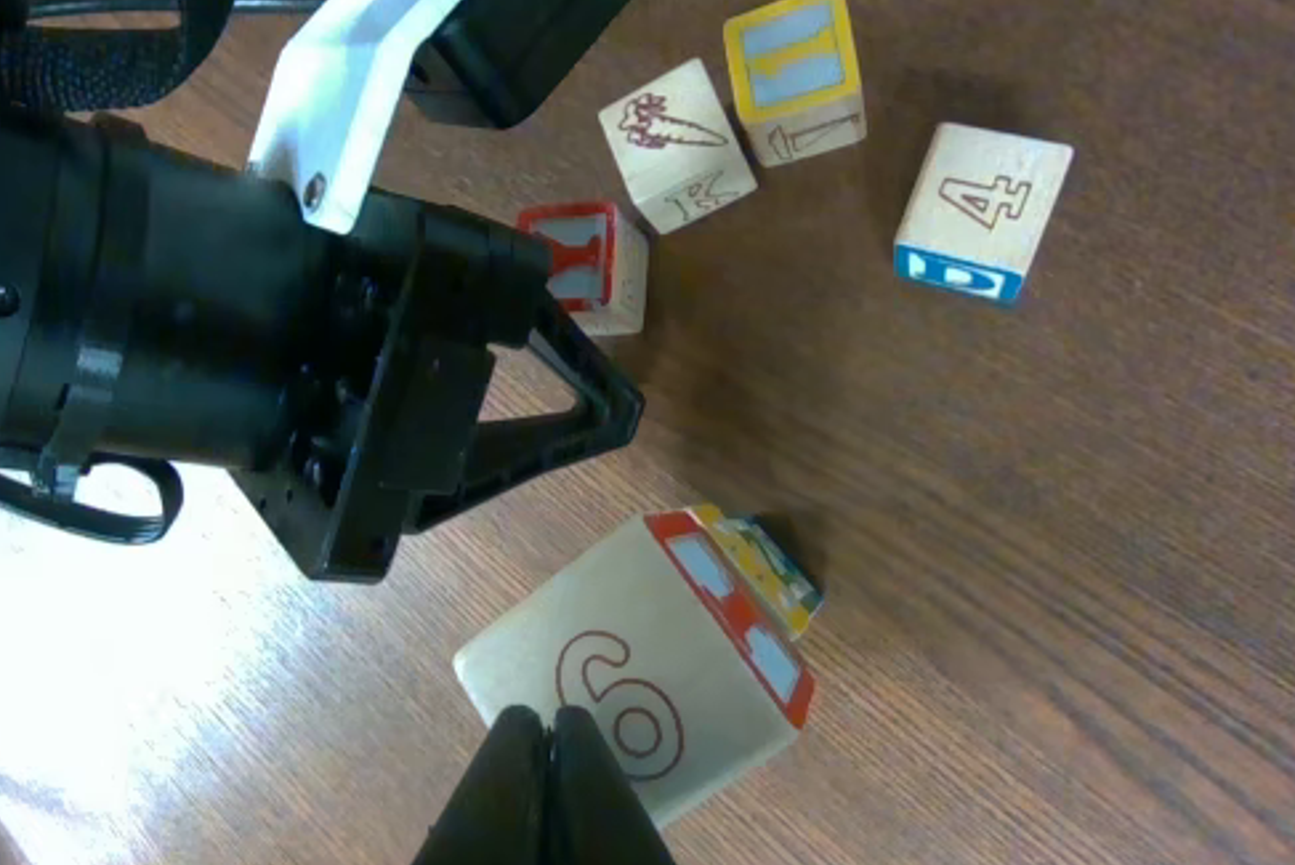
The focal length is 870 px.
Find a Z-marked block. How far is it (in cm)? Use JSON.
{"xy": [793, 54], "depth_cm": 21.6}
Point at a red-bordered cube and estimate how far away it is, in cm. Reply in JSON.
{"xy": [596, 280], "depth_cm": 23.1}
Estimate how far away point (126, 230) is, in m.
0.137
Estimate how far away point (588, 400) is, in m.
0.224
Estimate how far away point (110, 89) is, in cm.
13.1
